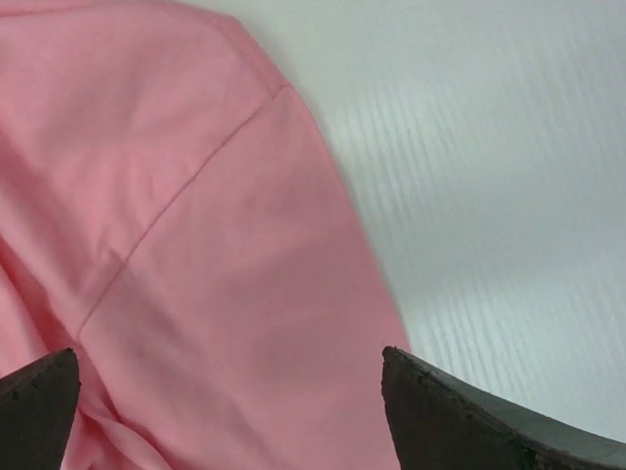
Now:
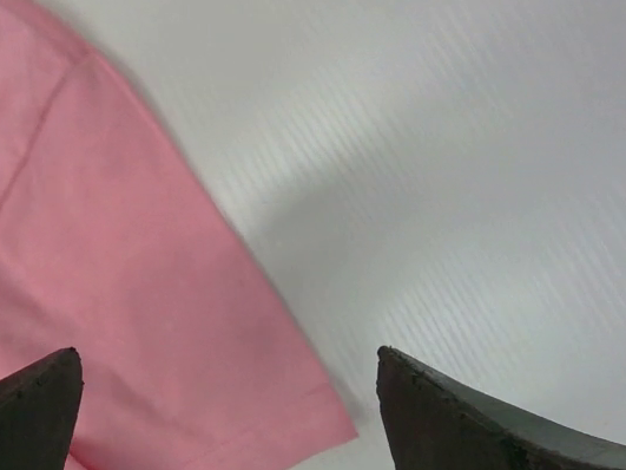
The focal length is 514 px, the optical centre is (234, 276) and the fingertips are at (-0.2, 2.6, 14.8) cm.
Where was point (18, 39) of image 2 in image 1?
[221, 62]
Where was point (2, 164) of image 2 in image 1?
[168, 179]
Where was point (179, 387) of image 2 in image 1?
[296, 432]
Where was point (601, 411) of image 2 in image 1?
out of view
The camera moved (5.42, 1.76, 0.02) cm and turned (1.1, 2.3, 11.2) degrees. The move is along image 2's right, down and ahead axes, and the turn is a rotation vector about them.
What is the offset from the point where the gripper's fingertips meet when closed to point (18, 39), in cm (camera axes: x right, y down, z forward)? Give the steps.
Match in image 1: (221, 62)
Lens distortion: small
Without the rotation = (221, 62) rotated by (-1.1, -2.3, -11.2) degrees = (160, 81)
Parallax in x = 160 - 18 = 142 px
Pixels from centre = 160 - 234 = -74 px
Depth = (focal length * move right - pixels from centre * move ahead) / parallax = (514 * 5.42 - (-74) * 0.02) / 142 = (2785.88 - (-1.48)) / 142 = 2787.36 / 142 = 19.6 cm
Right of the camera: about -8.4 cm
Down from the camera: about -9.1 cm
From the fingertips = (right, down, depth) - fingertips = (-8.4, -9.1, 19.6) - (-0.2, 2.6, 14.8) = (-8.2, -11.7, 4.8) cm
Between the fingers? no
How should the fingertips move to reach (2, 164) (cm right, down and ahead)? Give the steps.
Match in image 1: (168, 179)
Lens distortion: small
Without the rotation = (168, 179) rotated by (-1.1, -2.3, -11.2) degrees = (131, 205)
Parallax in x = 131 - 2 = 129 px
Pixels from centre = 131 - 234 = -103 px
Depth = (focal length * move right - pixels from centre * move ahead) / parallax = (514 * 5.42 - (-103) * 0.02) / 129 = (2785.88 - (-2.06)) / 129 = 2787.94 / 129 = 21.6 cm
Right of the camera = (x - centre x) * depth / focal length = (2 - 234) * 21.6 / 514 = -9.7 cm
Down from the camera = (y - centre y) * depth / focal length = (164 - 276) * 21.6 / 514 = -4.7 cm
From the fingertips = (right, down, depth) - fingertips = (-9.7, -4.7, 21.6) - (-0.2, 2.6, 14.8) = (-9.5, -7.3, 6.8) cm
Between the fingers? no
